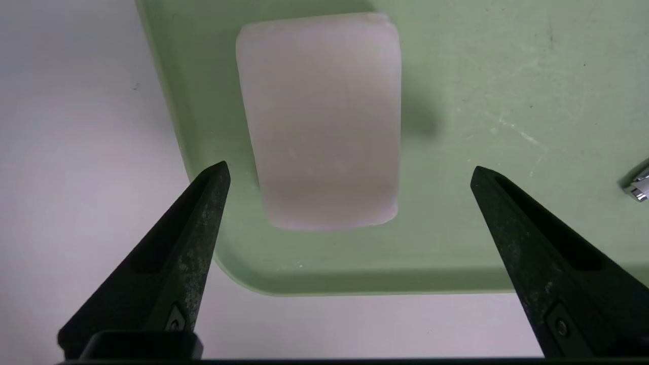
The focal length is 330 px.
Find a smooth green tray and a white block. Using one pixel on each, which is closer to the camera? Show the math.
Smooth green tray: at (526, 70), depth ≈ 13.6 cm
White block: at (318, 62), depth ≈ 11.5 cm
Depths: 11.5 < 13.6
Answer: white block
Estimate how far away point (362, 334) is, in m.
0.216
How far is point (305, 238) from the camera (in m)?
0.182
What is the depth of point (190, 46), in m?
0.141
